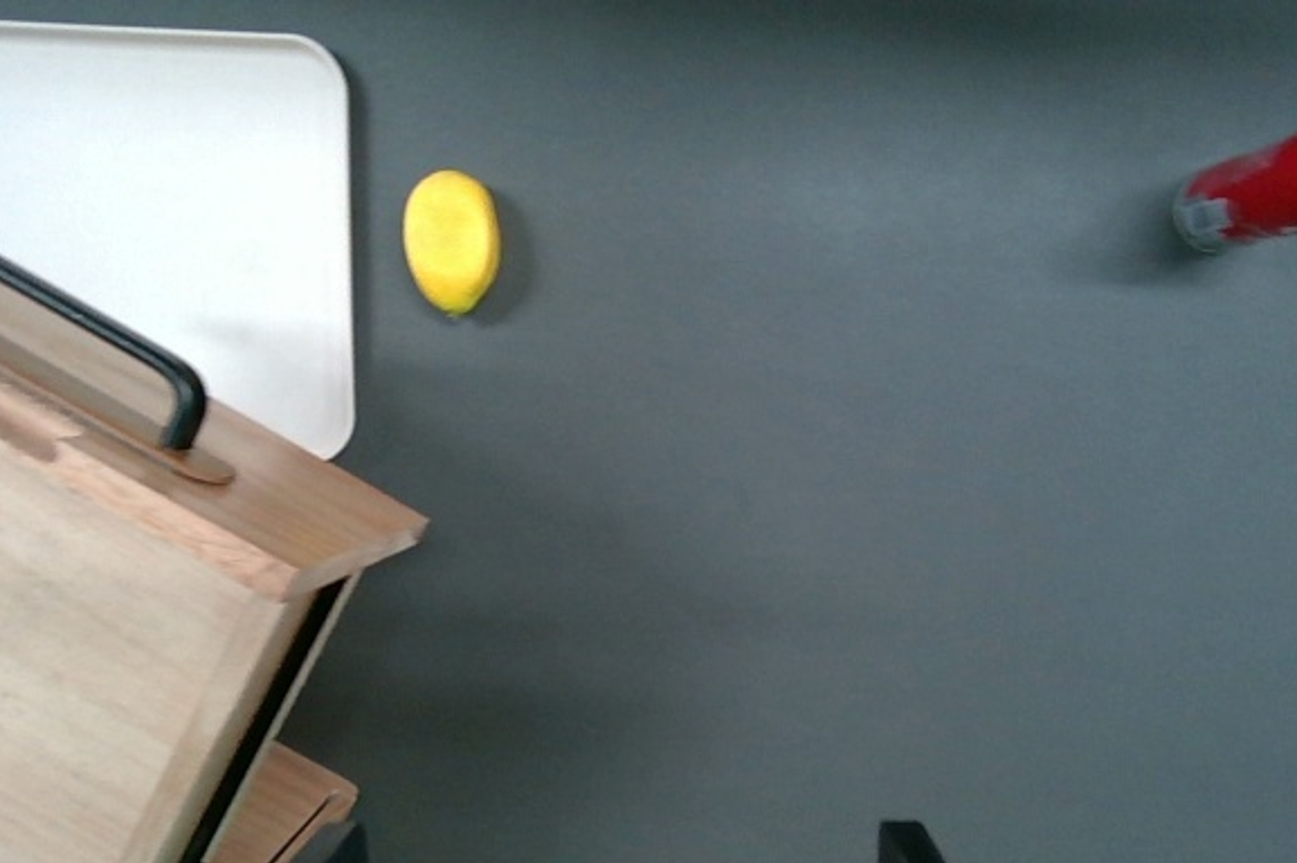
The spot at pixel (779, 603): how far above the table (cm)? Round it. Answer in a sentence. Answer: It's 0 centimetres up.
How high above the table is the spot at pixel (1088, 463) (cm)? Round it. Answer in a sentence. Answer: It's 0 centimetres up.
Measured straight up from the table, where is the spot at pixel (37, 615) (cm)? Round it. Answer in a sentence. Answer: Its height is 21 centimetres.
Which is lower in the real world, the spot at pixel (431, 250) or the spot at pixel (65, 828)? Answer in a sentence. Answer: It's the spot at pixel (431, 250).
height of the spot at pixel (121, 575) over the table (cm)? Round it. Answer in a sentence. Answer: It's 22 centimetres up.
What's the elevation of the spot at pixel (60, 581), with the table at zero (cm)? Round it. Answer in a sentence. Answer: Its height is 21 centimetres.
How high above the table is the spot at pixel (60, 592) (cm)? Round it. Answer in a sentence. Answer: Its height is 21 centimetres.
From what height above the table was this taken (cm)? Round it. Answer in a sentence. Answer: It's 59 centimetres up.
